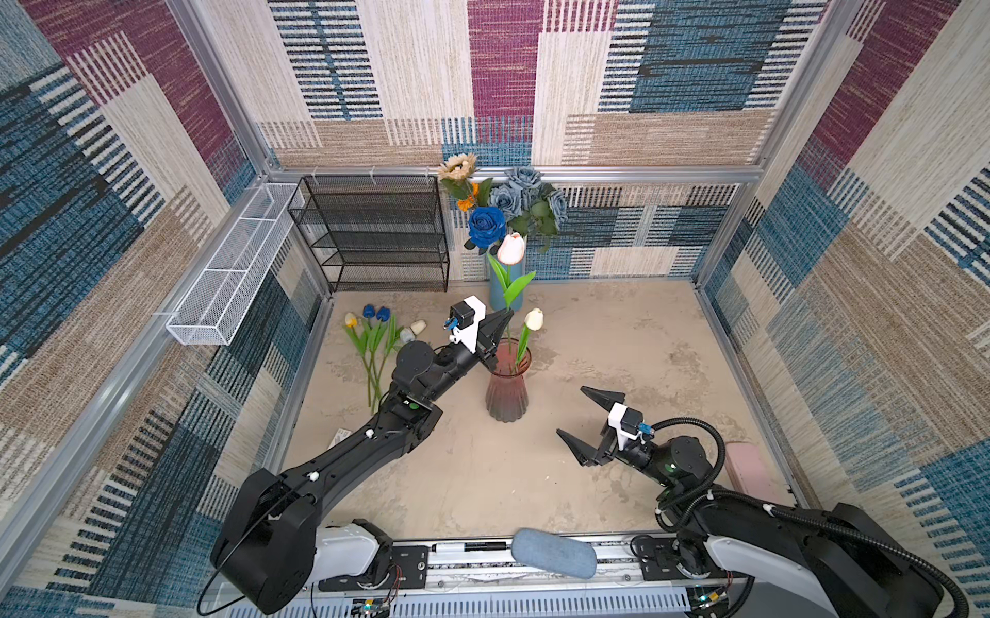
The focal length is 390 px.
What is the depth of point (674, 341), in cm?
109.6
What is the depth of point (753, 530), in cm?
53.7
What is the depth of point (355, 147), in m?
0.926
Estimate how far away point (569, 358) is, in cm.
105.6
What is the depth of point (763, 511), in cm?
52.8
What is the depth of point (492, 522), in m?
0.799
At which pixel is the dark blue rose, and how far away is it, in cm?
(488, 225), 71.7 cm
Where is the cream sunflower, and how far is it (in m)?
(455, 172), 0.868 m
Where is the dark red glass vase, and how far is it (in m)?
(506, 399), 0.999 m
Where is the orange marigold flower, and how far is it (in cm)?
(466, 205), 96.0 cm
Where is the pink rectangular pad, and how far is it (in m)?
(749, 470), 0.841 m
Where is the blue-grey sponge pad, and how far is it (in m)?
(574, 557), 0.729 m
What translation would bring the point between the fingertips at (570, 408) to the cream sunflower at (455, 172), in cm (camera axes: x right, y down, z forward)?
-23.1, -49.2, 14.1
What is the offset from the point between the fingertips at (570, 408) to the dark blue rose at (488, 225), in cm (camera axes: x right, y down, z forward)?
-15.3, -33.8, -1.0
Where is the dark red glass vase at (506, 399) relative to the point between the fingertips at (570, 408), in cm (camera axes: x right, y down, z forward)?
-11.4, 3.9, 27.1
